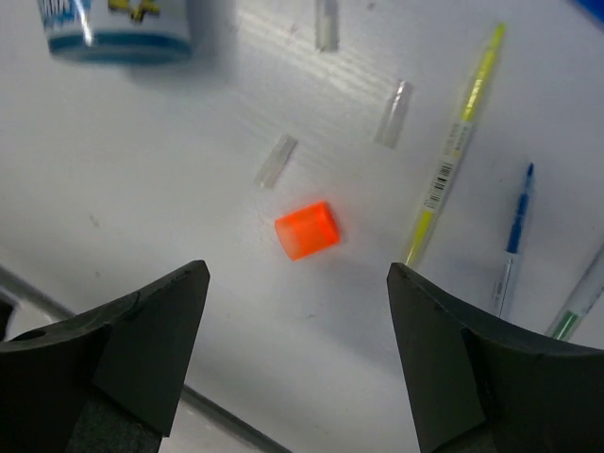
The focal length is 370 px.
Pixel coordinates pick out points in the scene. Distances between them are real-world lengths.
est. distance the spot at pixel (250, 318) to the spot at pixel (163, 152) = 4.8 inches
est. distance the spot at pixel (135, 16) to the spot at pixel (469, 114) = 6.3 inches
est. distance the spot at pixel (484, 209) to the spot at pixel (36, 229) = 12.0 inches
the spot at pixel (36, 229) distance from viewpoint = 10.7 inches
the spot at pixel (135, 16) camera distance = 6.2 inches
